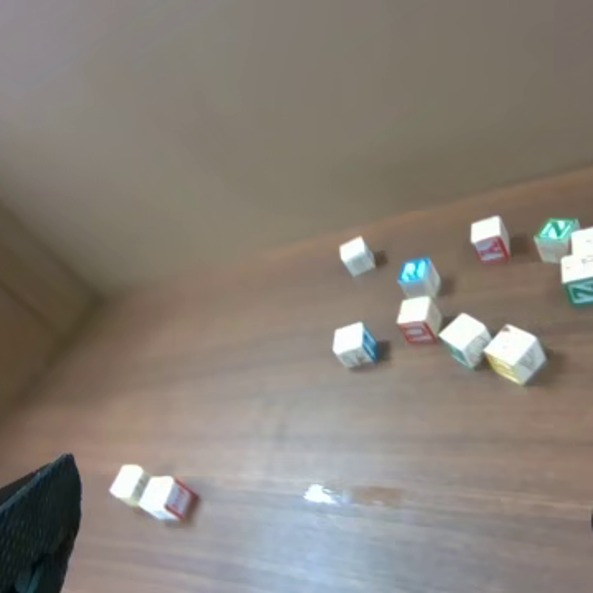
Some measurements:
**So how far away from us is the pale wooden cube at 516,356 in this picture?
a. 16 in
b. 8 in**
a

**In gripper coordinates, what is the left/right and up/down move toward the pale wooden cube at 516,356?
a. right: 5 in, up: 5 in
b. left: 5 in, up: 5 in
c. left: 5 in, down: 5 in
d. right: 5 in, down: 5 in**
d

